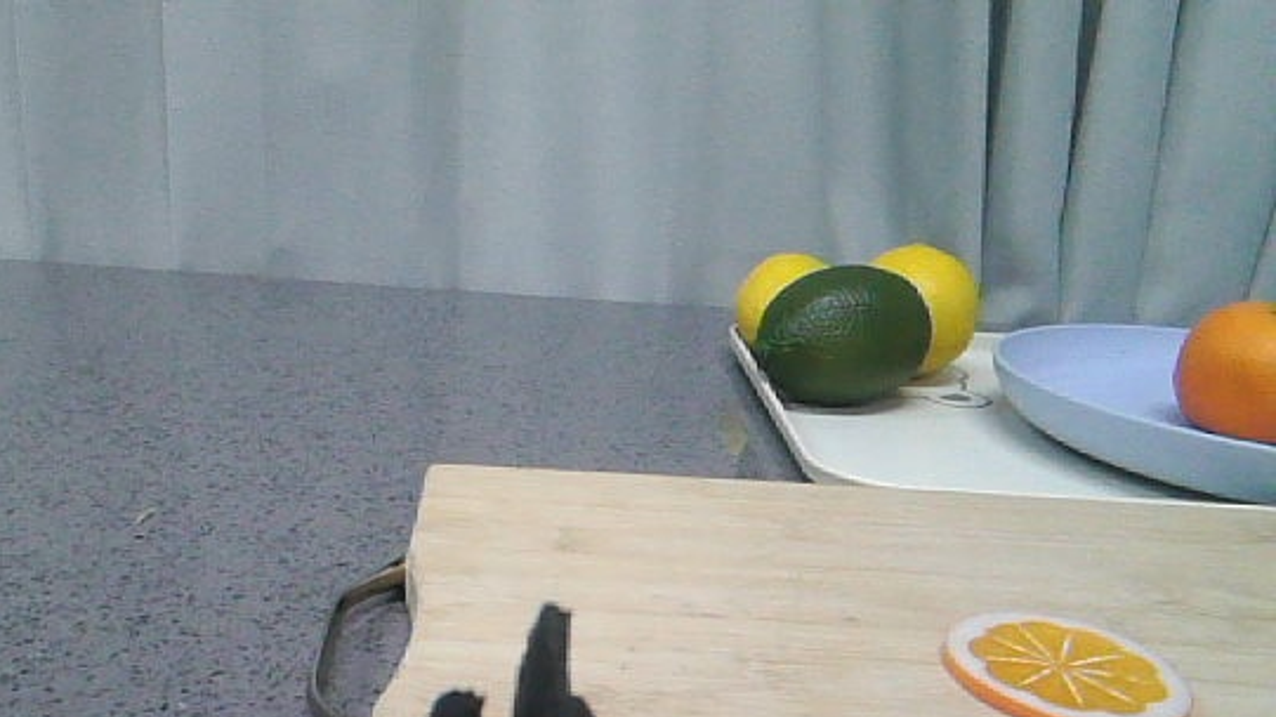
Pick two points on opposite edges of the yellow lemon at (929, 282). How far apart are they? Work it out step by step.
Actual span: about 6.2 cm
Edge pixels: (913, 245), (960, 353)
Span in pixels = sqrt((960 - 913)^2 + (353 - 245)^2) = 118 px
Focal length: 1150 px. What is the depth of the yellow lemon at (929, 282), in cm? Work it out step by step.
Depth = focal length * actual span / span in pixels = 1150 * 6.2 / 118 = 60.4 cm
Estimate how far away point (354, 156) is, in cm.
72.7
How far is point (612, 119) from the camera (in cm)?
71.8
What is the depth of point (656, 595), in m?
0.325
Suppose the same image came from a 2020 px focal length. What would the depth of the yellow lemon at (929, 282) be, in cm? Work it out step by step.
Depth = focal length * actual span / span in pixels = 2020 * 6.2 / 118 = 106.1 cm
